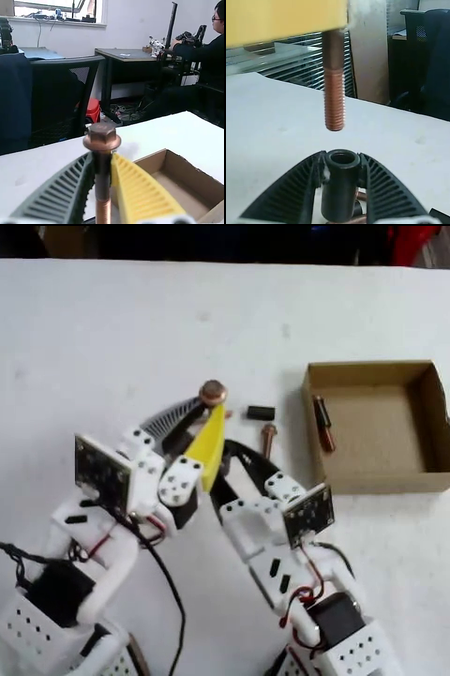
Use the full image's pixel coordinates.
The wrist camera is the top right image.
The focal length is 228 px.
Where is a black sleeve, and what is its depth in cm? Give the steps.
Position in the image: (340, 185)
Edge pixels: (340, 223), (343, 150)
Apparent size = √((343 - 340)² + (223 - 150)²) = 73 px
Physical size ≈ 4.2 cm
Distance from the camera = focal length × physical size / apparent size = 228 × 4.2 / 73 = 13.1 cm
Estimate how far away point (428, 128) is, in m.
0.42
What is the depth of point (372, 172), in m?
0.11
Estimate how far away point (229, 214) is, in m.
0.27
